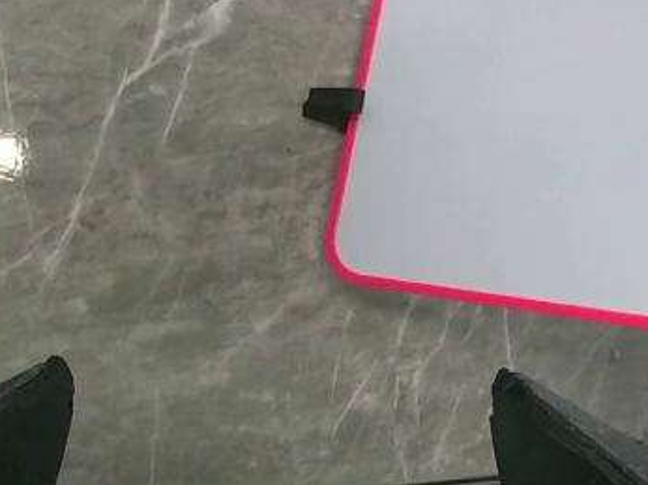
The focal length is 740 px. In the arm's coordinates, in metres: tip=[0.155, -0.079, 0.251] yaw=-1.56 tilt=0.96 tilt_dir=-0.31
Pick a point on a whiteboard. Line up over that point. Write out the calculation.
Whiteboard: at (637, 58)
Going straight down, the gripper lands at: (103, 333)
Offset right in the picture ≈ 0.206 m
Offset up in the picture ≈ 0.126 m
Picture right, in the arm's axes = (cos(yaw), sin(yaw)) = (cos(-1.56), sin(-1.56)) = (0.011, -1.000)
Picture up, in the arm's axes = (-sin(yaw), cos(yaw)) = (1.000, 0.011)
Move = offset right × picture right + offset up × picture up = 0.206 × (0.011, -1.000) + 0.126 × (1.000, 0.011) = (0.128, -0.205) m
Goal = tip + move = (0.155, -0.079) + (0.128, -0.205) = (0.283, -0.284) m
Distance to move = √(0.128² + (-0.205)²) = 0.242 m
Already lined up (within 0.02 m)? 0.242 ≥ 0.02, so no
